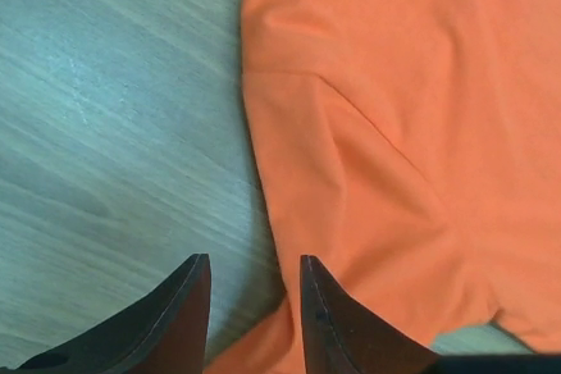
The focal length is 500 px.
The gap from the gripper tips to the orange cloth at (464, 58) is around 199 mm.
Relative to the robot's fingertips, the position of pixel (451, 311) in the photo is lower.
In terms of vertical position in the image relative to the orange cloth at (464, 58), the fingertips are further down.
